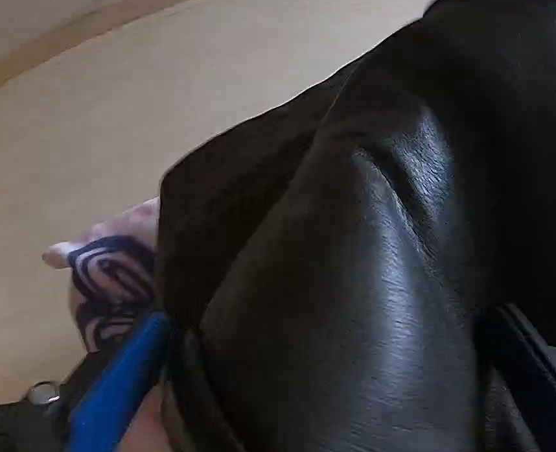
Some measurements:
For the point at <202, 118> versus the jacket at <383, 288>, the deeper object is the point at <202, 118>.
In the comparison between the point at <283, 30> and the point at <438, 386>, the closer to the camera is the point at <438, 386>.
The point at <392, 371> has a depth from the camera of 82 mm.
From the lens, the point at <134, 247> is about 224 mm away.
